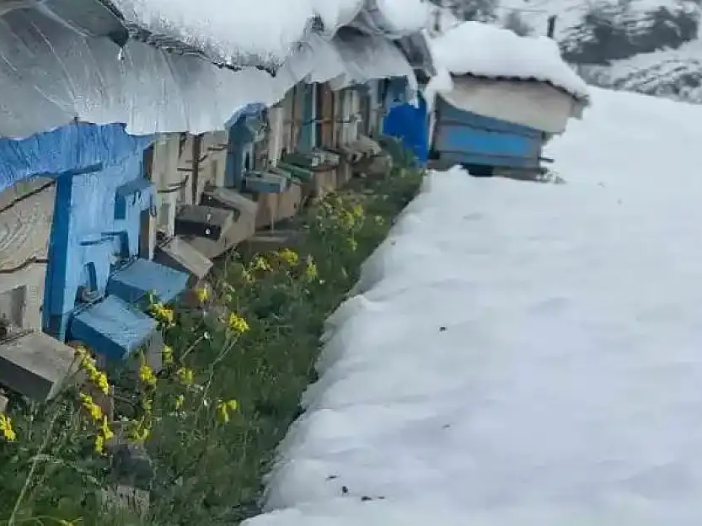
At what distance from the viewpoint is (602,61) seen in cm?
3520

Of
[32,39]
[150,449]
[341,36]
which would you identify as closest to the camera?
[32,39]

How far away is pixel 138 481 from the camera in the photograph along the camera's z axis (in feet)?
11.6

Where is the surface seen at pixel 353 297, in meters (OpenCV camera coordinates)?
(0.01, 0.19, 6.50)

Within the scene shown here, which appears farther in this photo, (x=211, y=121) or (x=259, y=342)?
(x=259, y=342)

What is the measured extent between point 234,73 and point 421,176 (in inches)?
314

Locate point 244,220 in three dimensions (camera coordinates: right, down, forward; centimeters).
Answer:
(-56, -23, 603)

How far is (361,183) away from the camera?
10.4 meters

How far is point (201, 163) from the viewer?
561 cm

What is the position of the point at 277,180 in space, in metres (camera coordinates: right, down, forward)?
(-0.42, -0.47, 6.53)

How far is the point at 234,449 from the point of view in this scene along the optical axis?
4.26 m

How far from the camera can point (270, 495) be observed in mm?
4046

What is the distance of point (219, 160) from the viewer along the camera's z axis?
6.00 metres

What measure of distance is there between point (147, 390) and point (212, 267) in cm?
165

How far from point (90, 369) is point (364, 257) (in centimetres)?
434

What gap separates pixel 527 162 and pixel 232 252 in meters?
8.12

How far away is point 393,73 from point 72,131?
509cm

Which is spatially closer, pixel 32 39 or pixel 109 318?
pixel 32 39

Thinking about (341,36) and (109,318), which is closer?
(109,318)

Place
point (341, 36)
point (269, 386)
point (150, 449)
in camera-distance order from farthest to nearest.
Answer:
point (341, 36) → point (269, 386) → point (150, 449)

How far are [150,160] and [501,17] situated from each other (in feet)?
104

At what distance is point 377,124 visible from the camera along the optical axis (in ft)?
42.7

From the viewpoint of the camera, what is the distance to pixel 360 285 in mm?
7042
